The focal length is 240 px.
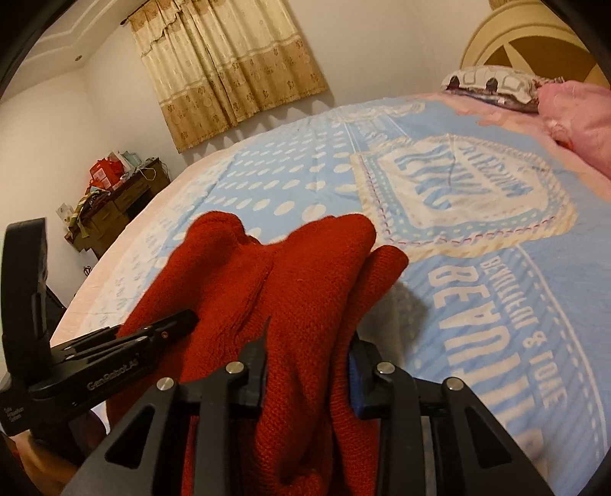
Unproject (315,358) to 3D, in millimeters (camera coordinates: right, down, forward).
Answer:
(3, 35, 80)

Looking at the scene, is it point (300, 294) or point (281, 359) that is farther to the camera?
point (300, 294)

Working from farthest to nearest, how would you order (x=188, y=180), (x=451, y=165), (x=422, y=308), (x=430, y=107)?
(x=188, y=180) > (x=430, y=107) > (x=451, y=165) > (x=422, y=308)

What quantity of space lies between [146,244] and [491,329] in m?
0.628

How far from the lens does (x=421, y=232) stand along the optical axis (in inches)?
7.65

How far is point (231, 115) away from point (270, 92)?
15.52 inches

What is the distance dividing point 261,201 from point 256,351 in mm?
315

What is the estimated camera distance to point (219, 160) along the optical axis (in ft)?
2.743

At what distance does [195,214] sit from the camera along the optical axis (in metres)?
0.455

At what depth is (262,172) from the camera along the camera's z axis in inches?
19.35

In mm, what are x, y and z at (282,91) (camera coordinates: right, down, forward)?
(-208, -1410, 1556)

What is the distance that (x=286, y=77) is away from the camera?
57.47 inches

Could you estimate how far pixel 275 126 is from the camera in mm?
1825

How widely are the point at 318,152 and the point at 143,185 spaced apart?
211.9cm

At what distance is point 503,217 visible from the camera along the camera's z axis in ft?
0.545

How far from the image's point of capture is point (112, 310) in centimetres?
30.9

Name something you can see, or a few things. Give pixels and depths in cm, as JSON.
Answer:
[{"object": "dark dresser", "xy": [111, 206], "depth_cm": 137.8}]

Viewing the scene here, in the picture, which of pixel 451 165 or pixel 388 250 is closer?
pixel 388 250
